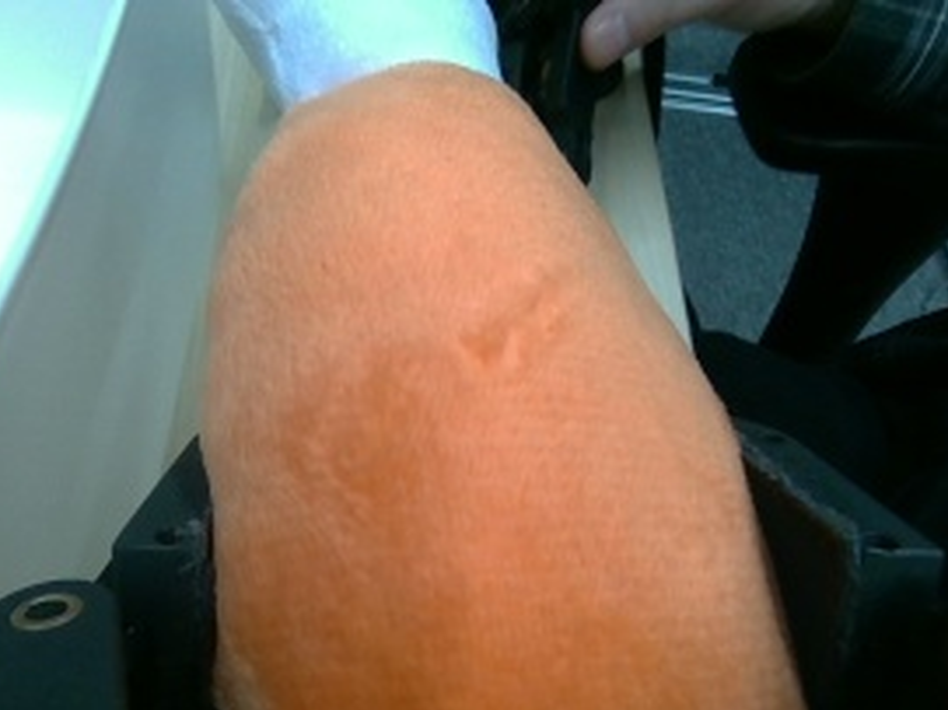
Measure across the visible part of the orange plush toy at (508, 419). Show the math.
Physical size ~ 5.7 cm
Edge pixels: (204, 419), (725, 419)
Size in the image = 725 - 204 = 521 px
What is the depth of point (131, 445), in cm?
24.3
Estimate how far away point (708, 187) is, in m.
1.236
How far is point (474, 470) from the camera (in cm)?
6.9
